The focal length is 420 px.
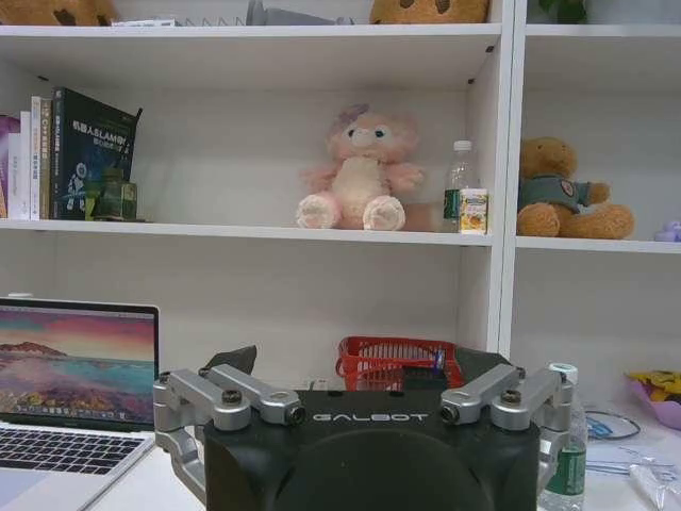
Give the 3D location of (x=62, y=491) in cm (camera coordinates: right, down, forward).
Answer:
(-33.5, 28.5, 50.5)

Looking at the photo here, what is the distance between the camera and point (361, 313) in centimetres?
94.5

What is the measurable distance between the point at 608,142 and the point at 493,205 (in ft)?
1.36

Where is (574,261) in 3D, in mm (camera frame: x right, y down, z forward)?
(523, 6, 908)

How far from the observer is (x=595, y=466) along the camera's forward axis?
0.61 metres

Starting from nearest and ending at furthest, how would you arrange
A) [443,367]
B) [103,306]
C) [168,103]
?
[103,306], [443,367], [168,103]

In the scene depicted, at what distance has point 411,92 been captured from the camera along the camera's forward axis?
919 millimetres

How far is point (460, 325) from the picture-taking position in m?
0.90

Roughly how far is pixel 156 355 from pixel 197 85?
61.1 cm

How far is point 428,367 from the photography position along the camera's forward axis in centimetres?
74.4

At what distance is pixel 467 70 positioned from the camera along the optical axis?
812 mm

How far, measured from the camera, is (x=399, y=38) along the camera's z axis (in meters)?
0.70

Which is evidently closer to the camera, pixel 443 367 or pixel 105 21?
pixel 443 367

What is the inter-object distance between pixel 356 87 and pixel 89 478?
847 mm

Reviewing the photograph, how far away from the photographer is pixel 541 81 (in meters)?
0.84

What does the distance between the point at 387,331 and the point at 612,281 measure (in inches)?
19.81

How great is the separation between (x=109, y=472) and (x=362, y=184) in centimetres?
60.7

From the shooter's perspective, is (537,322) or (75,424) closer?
(75,424)

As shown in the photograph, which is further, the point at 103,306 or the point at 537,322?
the point at 537,322

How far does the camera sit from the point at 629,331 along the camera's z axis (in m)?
0.91

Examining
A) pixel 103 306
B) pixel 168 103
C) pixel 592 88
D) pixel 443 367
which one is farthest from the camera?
pixel 168 103

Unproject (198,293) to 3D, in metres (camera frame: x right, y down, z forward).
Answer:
(-0.321, 0.081, 0.971)

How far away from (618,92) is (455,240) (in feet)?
1.80
